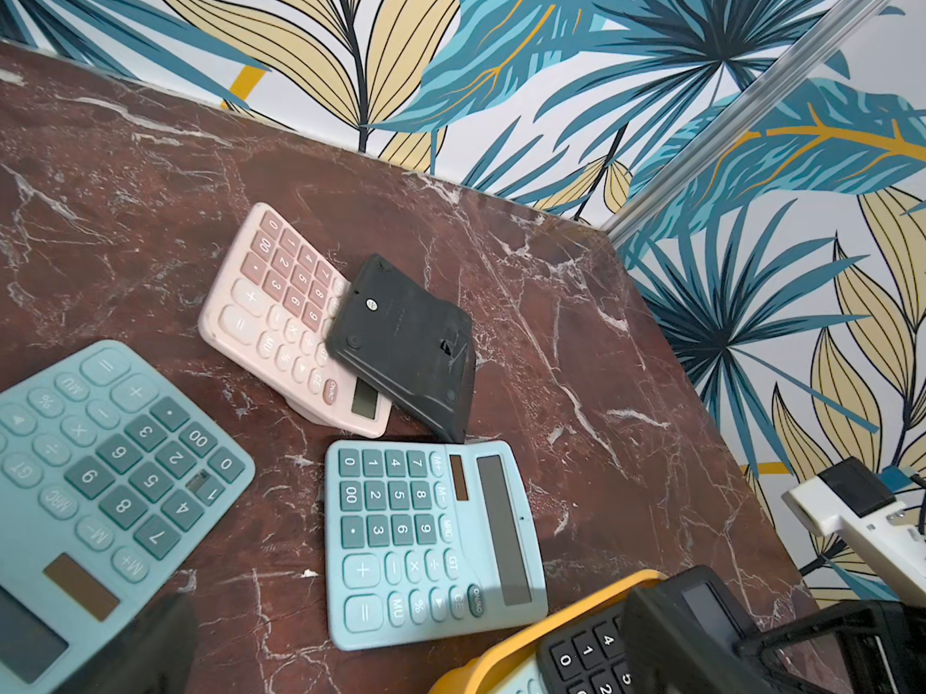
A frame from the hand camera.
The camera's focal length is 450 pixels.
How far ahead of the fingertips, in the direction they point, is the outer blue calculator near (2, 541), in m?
Approximately 0.08 m.
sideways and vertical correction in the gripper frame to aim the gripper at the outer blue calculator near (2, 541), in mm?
174 mm left, then 65 mm down.
